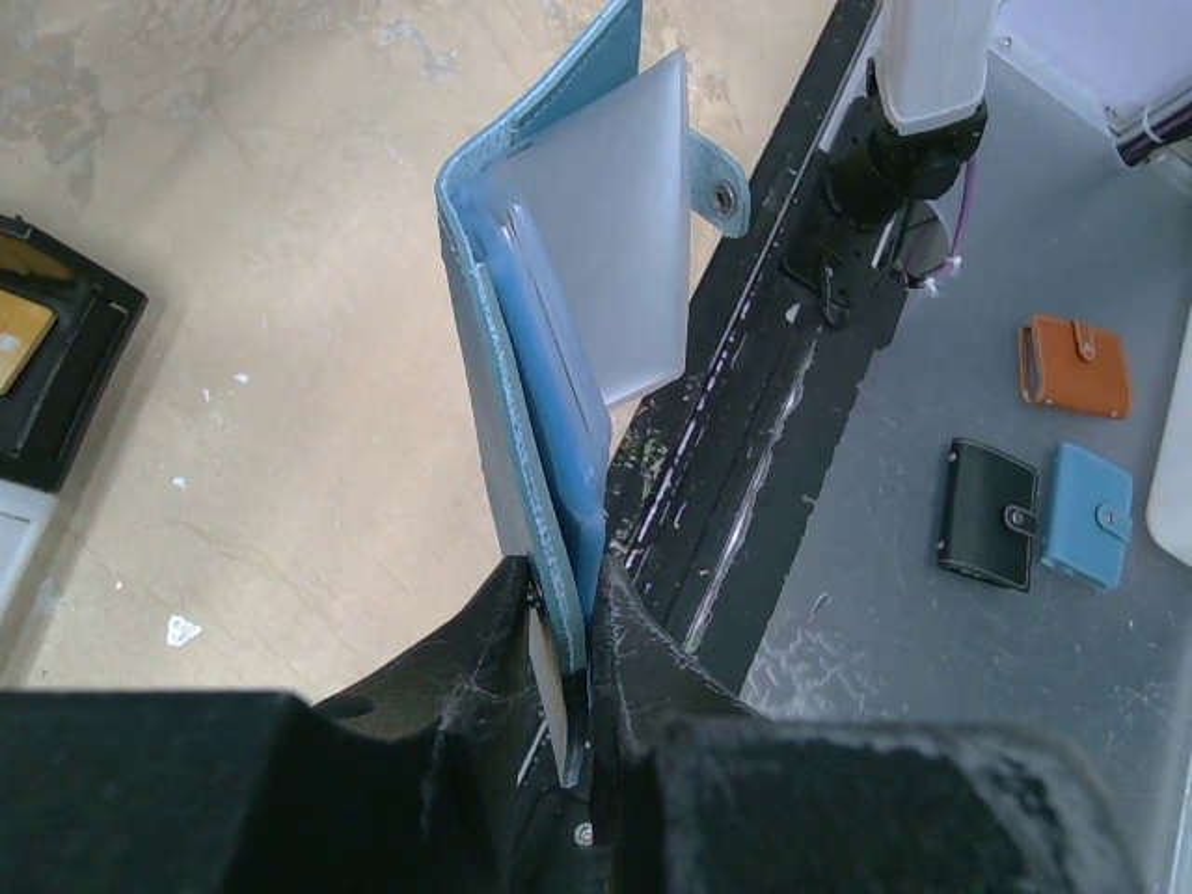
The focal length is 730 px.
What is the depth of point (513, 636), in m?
0.10
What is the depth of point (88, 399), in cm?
38.6
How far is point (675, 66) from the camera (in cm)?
15.2
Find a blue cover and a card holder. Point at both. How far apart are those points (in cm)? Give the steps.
Blue cover: pixel (1086, 539), depth ≈ 58.6 cm
Card holder: pixel (991, 522), depth ≈ 55.8 cm
Difference in the image plane ≈ 9.5 cm
Depth difference = 58.6 − 55.8 = 2.8 cm
Distance = √(difference in the image plane² + depth difference²) = √(9.5² + 2.8²) = 9.9 cm
